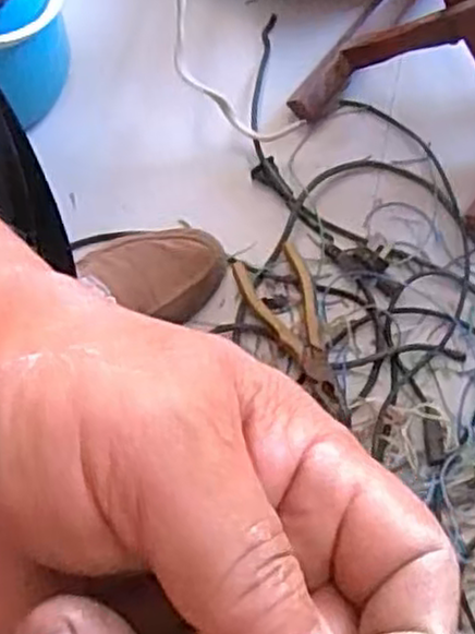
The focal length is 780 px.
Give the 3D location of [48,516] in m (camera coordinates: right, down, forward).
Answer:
(-0.035, 0.037, 0.158)

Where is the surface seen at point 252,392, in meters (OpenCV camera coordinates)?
(0.004, 0.016, 0.176)

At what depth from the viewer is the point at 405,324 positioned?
71.9 centimetres

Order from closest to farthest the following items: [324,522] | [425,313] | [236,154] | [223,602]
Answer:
1. [223,602]
2. [324,522]
3. [425,313]
4. [236,154]

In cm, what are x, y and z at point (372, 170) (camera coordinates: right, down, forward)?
(13.7, -14.9, 77.1)

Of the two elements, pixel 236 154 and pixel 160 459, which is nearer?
pixel 160 459

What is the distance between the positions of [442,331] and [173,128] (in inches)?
14.08

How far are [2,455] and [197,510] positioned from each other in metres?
0.041

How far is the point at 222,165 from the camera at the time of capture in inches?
32.64

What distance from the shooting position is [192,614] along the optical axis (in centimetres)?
15.4

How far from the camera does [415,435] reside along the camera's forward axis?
27.06 inches

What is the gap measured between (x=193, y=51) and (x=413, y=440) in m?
0.470

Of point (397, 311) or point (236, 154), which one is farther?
point (236, 154)

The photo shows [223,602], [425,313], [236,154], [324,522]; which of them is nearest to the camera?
[223,602]

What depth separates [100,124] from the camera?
836 mm

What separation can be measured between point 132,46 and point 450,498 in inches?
22.09

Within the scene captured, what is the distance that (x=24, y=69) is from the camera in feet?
2.503

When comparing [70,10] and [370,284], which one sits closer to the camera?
[370,284]

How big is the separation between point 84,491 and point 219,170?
70.2 centimetres

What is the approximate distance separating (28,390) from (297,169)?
2.127 ft

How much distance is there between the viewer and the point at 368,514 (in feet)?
0.569

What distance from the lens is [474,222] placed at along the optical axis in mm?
734

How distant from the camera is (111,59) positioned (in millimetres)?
833
